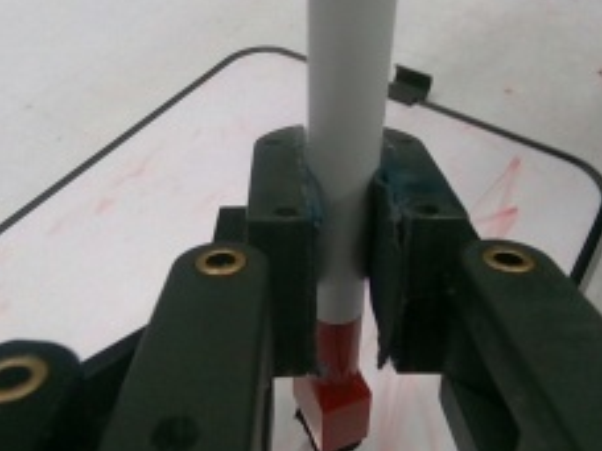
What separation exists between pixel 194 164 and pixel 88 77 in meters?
0.081

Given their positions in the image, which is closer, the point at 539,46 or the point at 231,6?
the point at 539,46

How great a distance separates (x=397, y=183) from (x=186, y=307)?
0.040m

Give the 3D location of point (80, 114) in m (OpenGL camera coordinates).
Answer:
(-0.088, 0.045, -0.229)

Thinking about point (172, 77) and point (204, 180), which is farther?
point (172, 77)

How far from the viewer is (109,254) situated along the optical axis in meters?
0.177

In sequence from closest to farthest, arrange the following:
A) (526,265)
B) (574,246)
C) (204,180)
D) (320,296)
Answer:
(526,265) → (320,296) → (574,246) → (204,180)

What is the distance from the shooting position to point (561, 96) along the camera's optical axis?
0.760 ft

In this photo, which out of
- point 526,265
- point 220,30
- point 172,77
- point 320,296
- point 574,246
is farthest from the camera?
point 220,30

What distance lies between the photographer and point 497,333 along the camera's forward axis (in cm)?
6.5

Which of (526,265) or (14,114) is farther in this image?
(14,114)

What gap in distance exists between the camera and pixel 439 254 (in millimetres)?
82

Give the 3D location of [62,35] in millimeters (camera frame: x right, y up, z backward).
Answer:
(-113, 90, -270)

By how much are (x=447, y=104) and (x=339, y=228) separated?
0.493 ft

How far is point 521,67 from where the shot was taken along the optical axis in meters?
0.246

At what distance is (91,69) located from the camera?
0.821 feet

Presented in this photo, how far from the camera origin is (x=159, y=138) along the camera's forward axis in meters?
0.213

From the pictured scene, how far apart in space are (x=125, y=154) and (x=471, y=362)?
16.3 centimetres

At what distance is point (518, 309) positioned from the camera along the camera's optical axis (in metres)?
0.066

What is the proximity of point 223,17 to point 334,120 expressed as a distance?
21.6 centimetres

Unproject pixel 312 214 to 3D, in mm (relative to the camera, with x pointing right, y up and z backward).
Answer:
(2, 2, -83)

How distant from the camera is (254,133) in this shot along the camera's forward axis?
21.4 centimetres

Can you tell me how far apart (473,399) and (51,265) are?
139 millimetres
